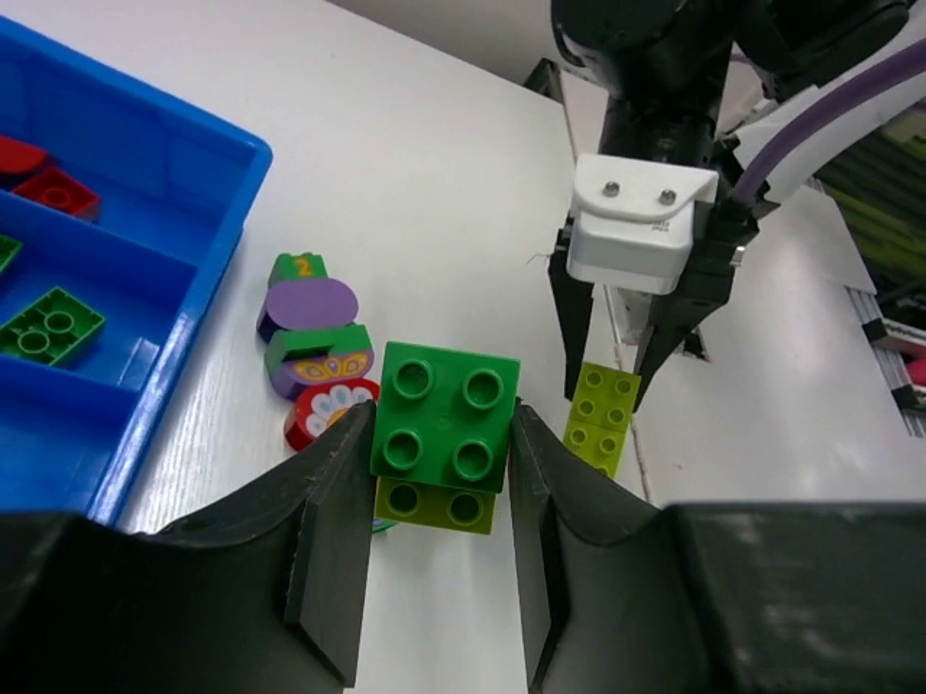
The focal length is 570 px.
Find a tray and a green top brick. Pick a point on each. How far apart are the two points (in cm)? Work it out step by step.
Tray: at (175, 174), depth ≈ 36.8 cm
Green top brick: at (444, 411), depth ≈ 13.1 cm
Gap in the image plane ≈ 22.6 cm
Depth gap = 36.8 − 13.1 = 23.7 cm
Straight-line distance = √(gap in the image plane² + depth gap²) = √(22.6² + 23.7²) = 32.7 cm
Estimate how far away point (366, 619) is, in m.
0.337
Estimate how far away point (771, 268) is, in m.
0.779
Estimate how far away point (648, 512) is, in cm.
7.7
